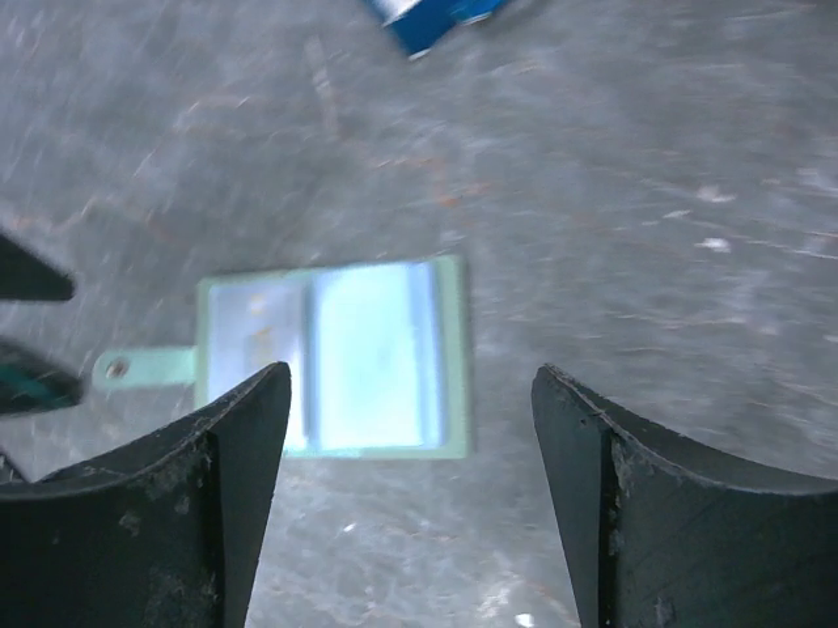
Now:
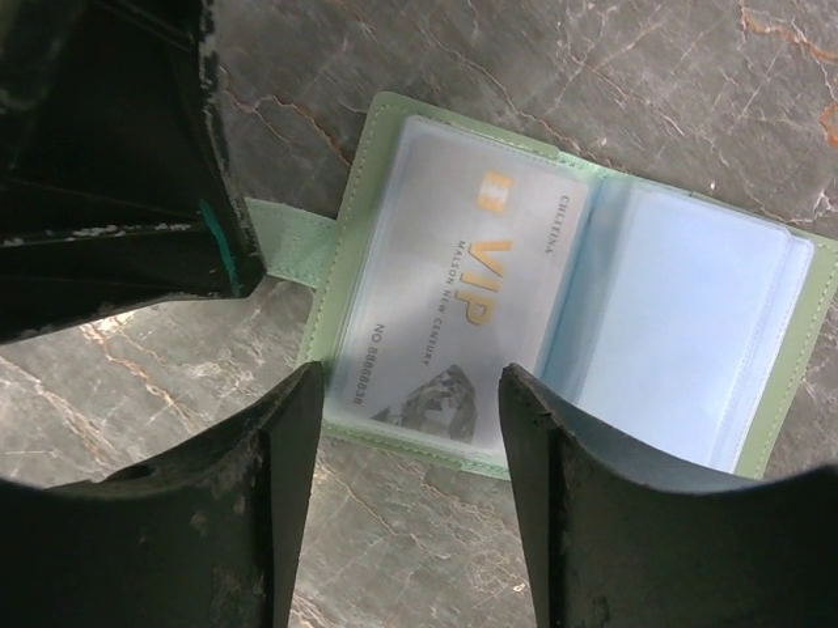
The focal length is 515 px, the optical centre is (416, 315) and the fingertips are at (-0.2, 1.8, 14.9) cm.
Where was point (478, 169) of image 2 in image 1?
[247, 297]
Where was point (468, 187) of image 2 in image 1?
[244, 307]
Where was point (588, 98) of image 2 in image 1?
[301, 237]
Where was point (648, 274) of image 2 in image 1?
[342, 316]
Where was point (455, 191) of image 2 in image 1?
[238, 312]
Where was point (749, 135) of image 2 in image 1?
[392, 219]
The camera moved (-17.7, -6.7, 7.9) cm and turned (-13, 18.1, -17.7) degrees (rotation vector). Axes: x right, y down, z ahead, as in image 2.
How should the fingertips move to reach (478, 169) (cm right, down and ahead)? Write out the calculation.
Match in image 1: (247, 297)
Lens distortion: small
With the camera's turn undone = (247, 297) rotated by (13, -18.1, 17.7) degrees = (63, 71)
Disparity in x = 63 - 478 = -415 px
Pixels from centre = 63 - 416 = -353 px
Depth = (focal length · move right - pixels from centre · move ahead) / disparity = (515 · (-17.7) - (-353) · 7.9) / (-415) = (-9115.5 - (-2788.7)) / (-415) = -6326.8 / (-415) = 15.2 cm
Right of the camera = (x - centre x) · depth / focal length = (478 - 416) · 15.2 / 515 = 1.8 cm
Down from the camera = (y - centre y) · depth / focal length = (169 - 315) · 15.2 / 515 = -4.3 cm
Offset = (right, down, depth) - fingertips = (1.8, -4.3, 15.2) - (-0.2, 1.8, 14.9) = (2.0, -6.1, 0.3) cm
Between the fingers? no
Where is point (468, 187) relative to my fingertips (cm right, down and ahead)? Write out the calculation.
Match in image 1: (244, 307)
Lens distortion: small
With the camera's turn undone = (244, 307) rotated by (13, -18.1, 17.7) degrees = (57, 82)
Disparity in x = 57 - 468 = -411 px
Pixels from centre = 57 - 416 = -359 px
Depth = (focal length · move right - pixels from centre · move ahead) / disparity = (515 · (-17.7) - (-359) · 7.9) / (-411) = (-9115.5 - (-2836.1)) / (-411) = -6279.4 / (-411) = 15.3 cm
Right of the camera = (x - centre x) · depth / focal length = (468 - 416) · 15.3 / 515 = 1.5 cm
Down from the camera = (y - centre y) · depth / focal length = (187 - 315) · 15.3 / 515 = -3.8 cm
Offset = (right, down, depth) - fingertips = (1.5, -3.8, 15.3) - (-0.2, 1.8, 14.9) = (1.7, -5.6, 0.4) cm
Between the fingers? no
